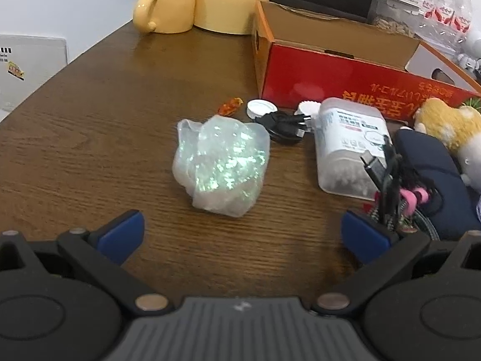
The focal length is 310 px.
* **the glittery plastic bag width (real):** 5.4 cm
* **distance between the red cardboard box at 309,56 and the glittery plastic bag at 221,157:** 17.0 cm
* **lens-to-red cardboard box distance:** 30.0 cm
